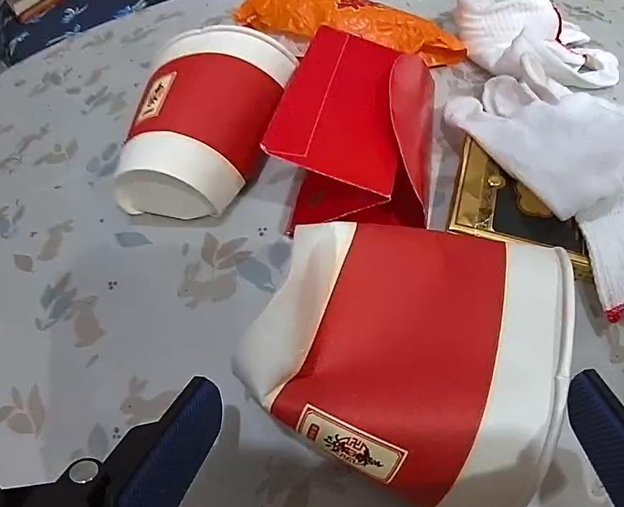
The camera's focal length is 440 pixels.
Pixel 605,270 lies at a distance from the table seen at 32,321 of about 233 millimetres.
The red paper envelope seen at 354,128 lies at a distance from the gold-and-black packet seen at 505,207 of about 63 millimetres.
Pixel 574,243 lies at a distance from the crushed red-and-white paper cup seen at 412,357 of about 84 millimetres.
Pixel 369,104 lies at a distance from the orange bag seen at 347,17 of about 97 millimetres.
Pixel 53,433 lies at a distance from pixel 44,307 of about 57 millimetres.
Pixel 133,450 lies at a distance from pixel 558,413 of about 101 millimetres.
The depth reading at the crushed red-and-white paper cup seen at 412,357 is 108 millimetres.
